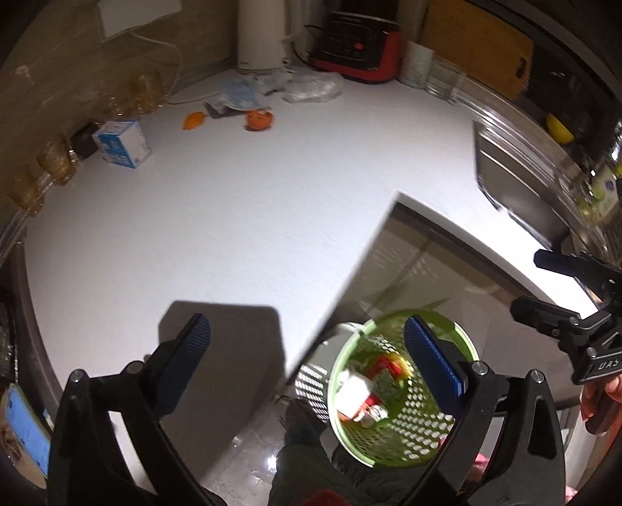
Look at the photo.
Tell me the distance between the camera and the spot at (138, 195).
Answer:
about 24.4 centimeters
Camera distance of the spot at (104, 299)?
Answer:
about 17.3 centimeters
Distance of the spot at (318, 215) from the lens?
Answer:
about 23.6 centimeters
The spot at (142, 144) is how far from the camera?
Answer:
about 26.8 centimeters
